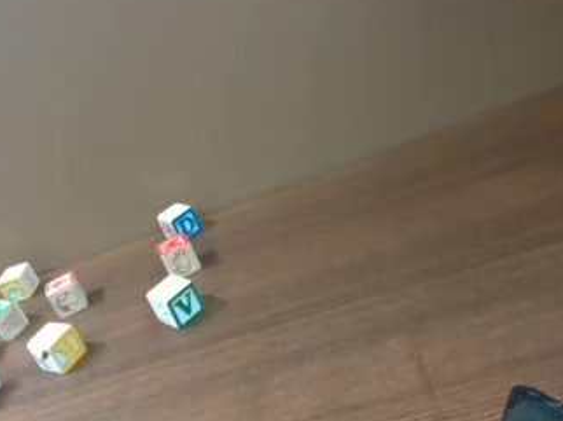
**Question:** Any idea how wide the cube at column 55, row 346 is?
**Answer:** around 41 mm

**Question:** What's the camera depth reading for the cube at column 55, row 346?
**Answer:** around 459 mm

